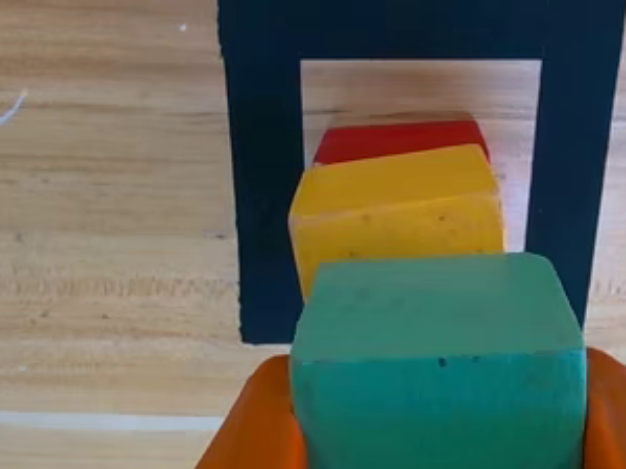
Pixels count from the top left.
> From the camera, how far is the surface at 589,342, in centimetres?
I'd estimate 23.7 cm.
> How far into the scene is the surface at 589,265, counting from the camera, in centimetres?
It's roughly 23.0 cm from the lens.
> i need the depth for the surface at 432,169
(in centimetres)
Approximately 16.7 cm.
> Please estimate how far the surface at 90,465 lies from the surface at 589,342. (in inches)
About 6.5 in.
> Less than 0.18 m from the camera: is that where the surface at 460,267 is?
yes
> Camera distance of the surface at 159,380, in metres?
The depth is 0.257 m.
